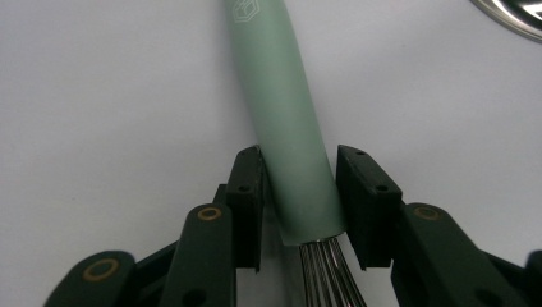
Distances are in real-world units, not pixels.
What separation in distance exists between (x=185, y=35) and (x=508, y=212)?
0.162 m

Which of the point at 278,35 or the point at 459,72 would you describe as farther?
the point at 459,72

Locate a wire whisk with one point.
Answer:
[288,122]

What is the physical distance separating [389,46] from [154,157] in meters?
0.117

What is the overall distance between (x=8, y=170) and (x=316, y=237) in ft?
0.391

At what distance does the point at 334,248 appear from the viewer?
0.078 meters

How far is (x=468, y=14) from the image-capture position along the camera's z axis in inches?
5.38

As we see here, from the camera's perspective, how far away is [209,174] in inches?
4.45

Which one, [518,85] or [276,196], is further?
[518,85]

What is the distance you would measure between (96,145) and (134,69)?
0.115ft

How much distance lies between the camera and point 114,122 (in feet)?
0.371

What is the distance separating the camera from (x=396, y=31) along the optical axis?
13.2cm

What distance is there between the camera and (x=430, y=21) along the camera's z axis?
134 millimetres

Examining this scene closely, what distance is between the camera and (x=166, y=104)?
11.6 cm

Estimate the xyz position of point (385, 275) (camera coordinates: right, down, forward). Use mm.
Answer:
(42, 45, 102)

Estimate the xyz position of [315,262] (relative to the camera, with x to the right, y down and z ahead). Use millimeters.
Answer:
(12, 30, 77)

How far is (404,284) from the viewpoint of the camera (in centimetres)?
6.6
